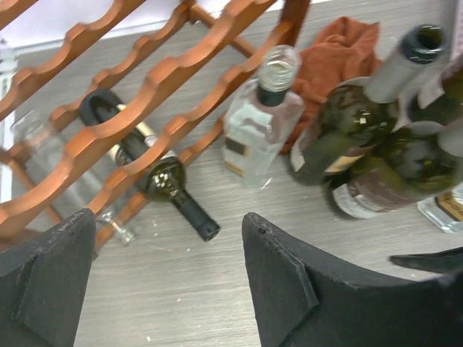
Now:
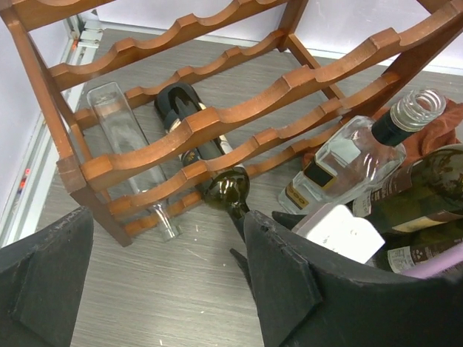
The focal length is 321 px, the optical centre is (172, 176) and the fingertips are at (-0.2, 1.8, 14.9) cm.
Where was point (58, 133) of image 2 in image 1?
out of view
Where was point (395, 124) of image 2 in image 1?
[264, 89]
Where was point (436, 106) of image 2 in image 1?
[287, 65]
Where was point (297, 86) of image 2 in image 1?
[163, 79]
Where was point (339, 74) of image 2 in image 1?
[209, 50]
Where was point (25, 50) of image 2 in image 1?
out of view
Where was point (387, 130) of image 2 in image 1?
[262, 95]
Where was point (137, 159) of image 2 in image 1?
[35, 196]
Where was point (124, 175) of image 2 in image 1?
[30, 216]
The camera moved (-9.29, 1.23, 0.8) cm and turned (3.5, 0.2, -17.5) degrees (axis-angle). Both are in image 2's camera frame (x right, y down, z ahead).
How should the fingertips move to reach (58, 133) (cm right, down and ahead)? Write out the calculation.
In image 1: out of view, so can't triangulate
Estimated depth ≈ 27.4 cm
Right of the camera ≈ -9.9 cm
Down from the camera ≈ -3.7 cm
From the fingertips = (right, down, depth) − fingertips = (-9.9, -3.7, 27.4) − (-0.2, 1.8, 14.9) = (-9.7, -5.5, 12.5) cm
Is that point where the fingertips would close? no
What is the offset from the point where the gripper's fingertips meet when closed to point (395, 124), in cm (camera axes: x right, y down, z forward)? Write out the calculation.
In image 1: (264, 89)
Lens distortion: small
Corrected for the turn = (264, 89) rotated by (-3.5, -0.2, 17.5) degrees = (280, 140)
Parallax in x = 280 − 395 = -115 px
Pixels from centre = 280 − 172 = 108 px
Depth = (focal length × move right − pixels from centre × move ahead) / parallax = (321 × (-9.29) − 108 × 0.8) / (-115) = (-2982.09 − 86.4) / (-115) = -3068.49 / (-115) = 26.7 cm
Right of the camera ≈ 18.8 cm
Down from the camera ≈ -4.4 cm
From the fingertips = (right, down, depth) − fingertips = (18.8, -4.4, 26.7) − (-0.2, 1.8, 14.9) = (19.0, -6.2, 11.8) cm
Is that point where the fingertips would close? no
